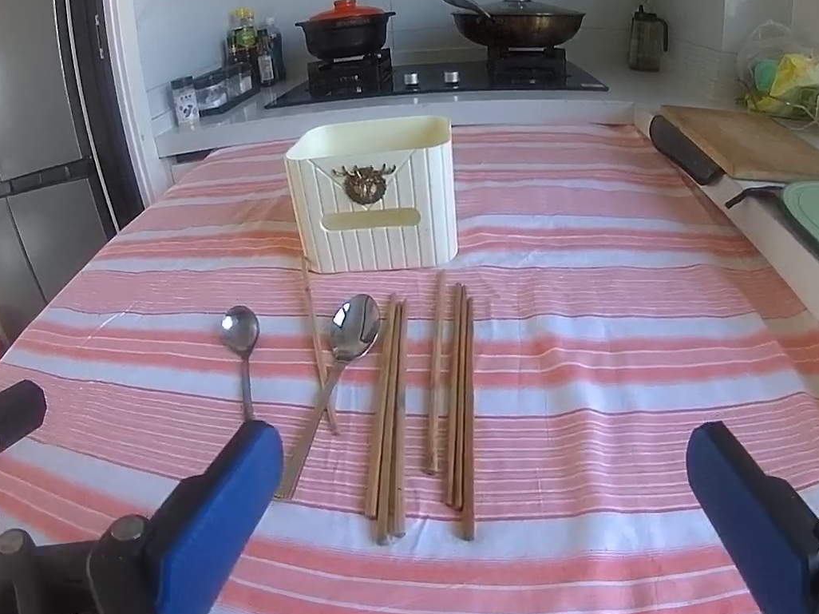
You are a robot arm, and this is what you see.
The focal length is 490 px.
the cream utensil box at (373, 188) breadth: 15.6 cm
